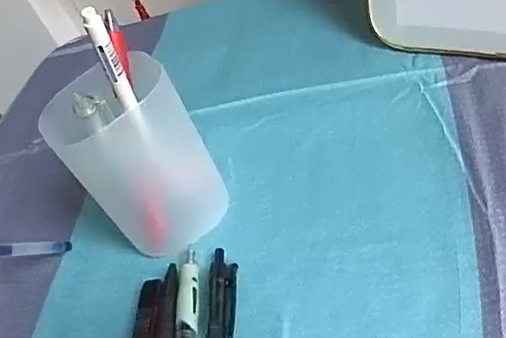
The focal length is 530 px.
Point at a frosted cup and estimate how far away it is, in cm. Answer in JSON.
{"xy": [140, 161], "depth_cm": 26.0}
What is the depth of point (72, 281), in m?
0.328
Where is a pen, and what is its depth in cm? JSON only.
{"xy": [221, 308], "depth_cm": 26.3}
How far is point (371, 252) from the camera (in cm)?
25.3
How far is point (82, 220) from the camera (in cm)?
36.3
